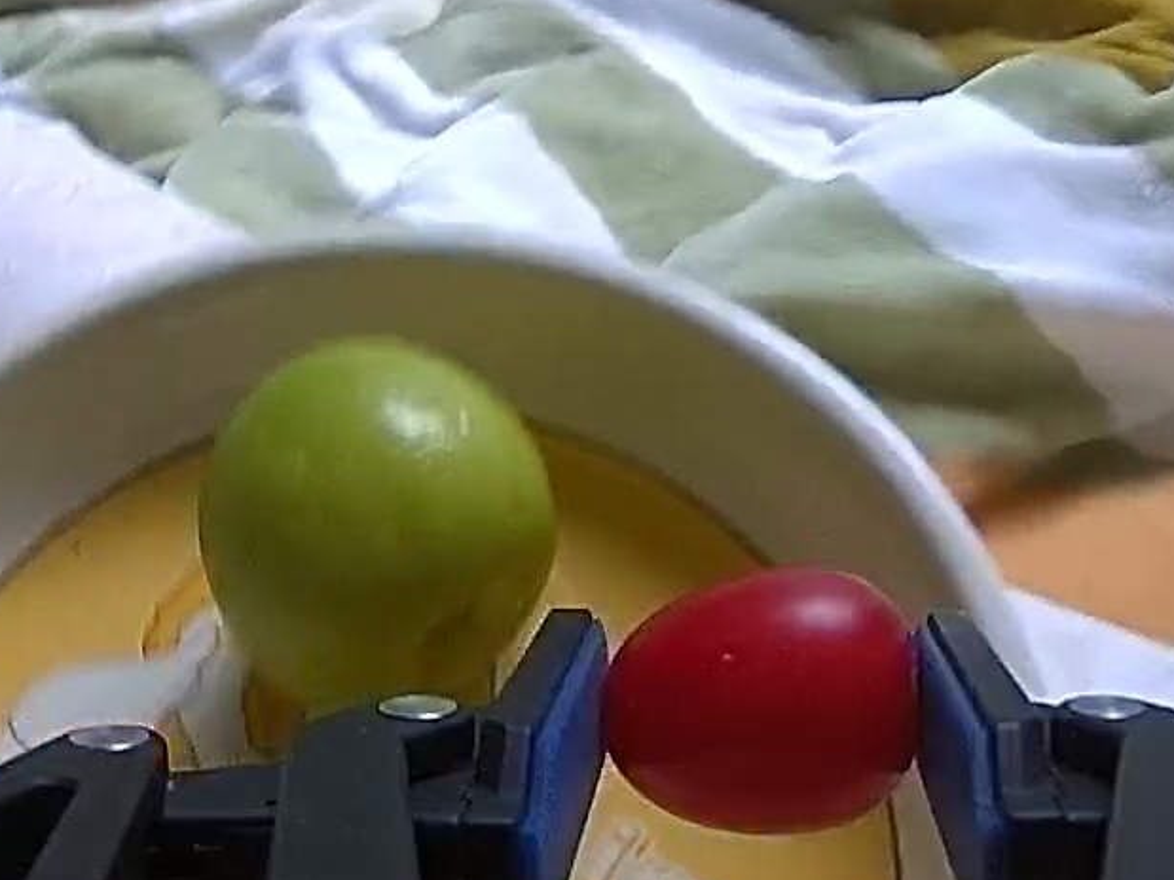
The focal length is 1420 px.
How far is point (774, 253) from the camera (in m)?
0.440
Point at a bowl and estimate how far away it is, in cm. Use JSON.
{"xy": [843, 416], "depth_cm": 20.0}
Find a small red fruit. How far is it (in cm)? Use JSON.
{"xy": [765, 698], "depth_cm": 12.7}
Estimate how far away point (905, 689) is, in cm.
12.9
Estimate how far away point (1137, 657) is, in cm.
23.4
